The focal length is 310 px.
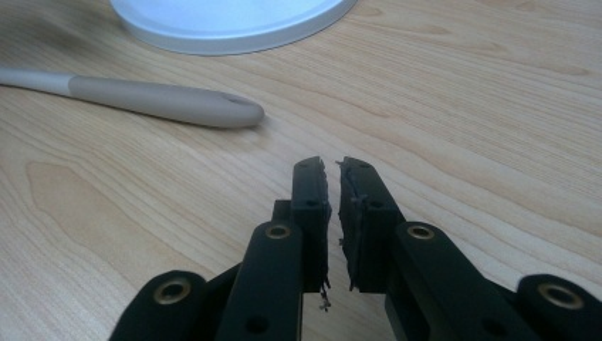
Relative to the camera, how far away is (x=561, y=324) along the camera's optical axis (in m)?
0.050

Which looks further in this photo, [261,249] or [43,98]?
[43,98]

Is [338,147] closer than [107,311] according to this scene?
No

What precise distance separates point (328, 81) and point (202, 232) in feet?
0.378

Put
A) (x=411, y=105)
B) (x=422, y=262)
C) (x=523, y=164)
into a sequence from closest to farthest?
1. (x=422, y=262)
2. (x=523, y=164)
3. (x=411, y=105)

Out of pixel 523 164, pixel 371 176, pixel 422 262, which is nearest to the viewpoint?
pixel 422 262

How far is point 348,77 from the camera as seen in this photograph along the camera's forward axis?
0.192 m

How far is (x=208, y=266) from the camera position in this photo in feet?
0.428

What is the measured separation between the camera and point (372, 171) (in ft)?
0.311

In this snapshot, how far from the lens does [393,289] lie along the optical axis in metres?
0.075

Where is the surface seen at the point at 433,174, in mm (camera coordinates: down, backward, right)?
(2, -151, 65)

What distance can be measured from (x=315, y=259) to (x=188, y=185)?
0.318ft

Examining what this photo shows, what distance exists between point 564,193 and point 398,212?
0.119 metres

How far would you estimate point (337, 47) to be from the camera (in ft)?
0.687

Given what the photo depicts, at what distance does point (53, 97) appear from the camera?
194mm

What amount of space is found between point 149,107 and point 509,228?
0.615 feet

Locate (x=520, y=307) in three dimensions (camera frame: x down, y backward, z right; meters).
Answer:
(0.025, -0.056, 0.041)

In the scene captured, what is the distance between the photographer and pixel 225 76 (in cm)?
19.9

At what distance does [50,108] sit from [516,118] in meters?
0.274

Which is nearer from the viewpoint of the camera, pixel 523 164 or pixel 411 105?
pixel 523 164

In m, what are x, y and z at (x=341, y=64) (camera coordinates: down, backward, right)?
(-0.068, -0.199, 0.026)

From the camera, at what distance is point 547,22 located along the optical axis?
0.706 feet

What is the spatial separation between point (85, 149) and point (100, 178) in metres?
0.024
